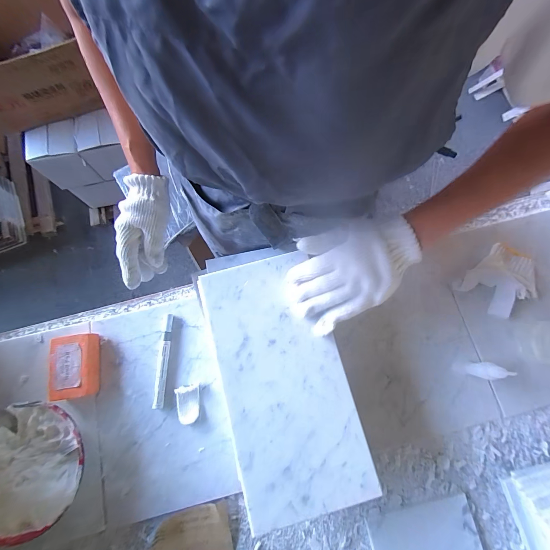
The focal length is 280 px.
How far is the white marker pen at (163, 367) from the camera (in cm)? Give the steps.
Opposite edges: (168, 314), (157, 409)
Physical span across the view ~ 15.3 cm
Span in pixels = sqrt((168 - 157)**2 + (409 - 314)**2) = 96 px
Depth = focal length * physical span / span in pixels = 280 * 15.3 / 96 = 44.6 cm
